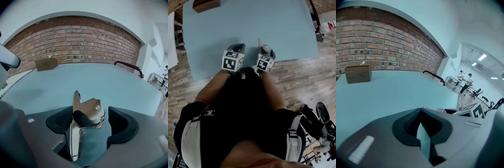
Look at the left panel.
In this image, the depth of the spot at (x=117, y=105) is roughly 12 cm.
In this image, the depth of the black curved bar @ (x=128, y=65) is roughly 41 cm.
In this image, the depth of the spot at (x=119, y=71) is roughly 39 cm.
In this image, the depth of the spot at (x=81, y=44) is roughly 53 cm.
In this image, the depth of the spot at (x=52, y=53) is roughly 53 cm.
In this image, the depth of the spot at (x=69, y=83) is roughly 22 cm.
